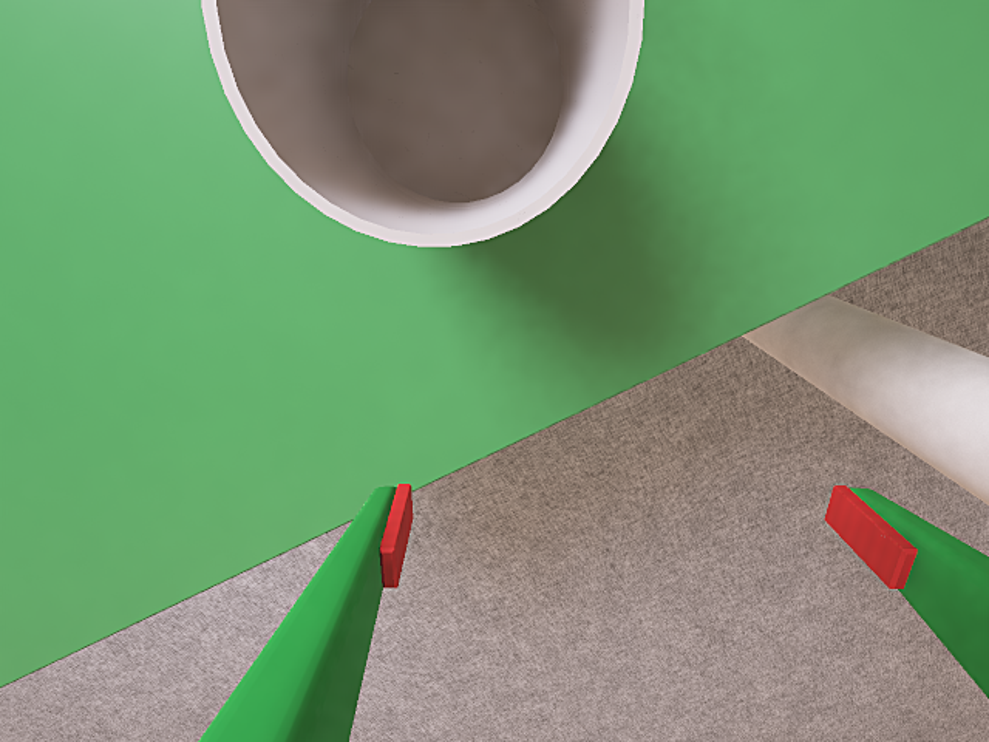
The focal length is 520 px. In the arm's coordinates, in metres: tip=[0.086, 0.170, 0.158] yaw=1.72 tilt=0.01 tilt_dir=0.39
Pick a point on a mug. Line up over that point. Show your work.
Mug: at (427, 104)
Spot straight below the gripper: (542, 298)
Gap right in the picture ≈ -0.050 m
Gap up in the picture ≈ 0.079 m
Picture right, in the arm's axes = (cos(yaw), sin(yaw)) = (cos(1.72), sin(1.72)) = (-0.149, 0.989)
Picture up, in the arm's axes = (-sin(yaw), cos(yaw)) = (-0.989, -0.149)
Move = gap right · picture right + gap up · picture up = -0.050 · (-0.149, 0.989) + 0.079 · (-0.989, -0.149) = (-0.071, -0.061) m
New position = tip + move = (0.086, 0.170) + (-0.071, -0.061) = (0.015, 0.109) m
Distance to move = √((-0.071)² + (-0.061)²) = 0.094 m
Already lined up (within 0.02 m)? 0.094 ≥ 0.02, so no
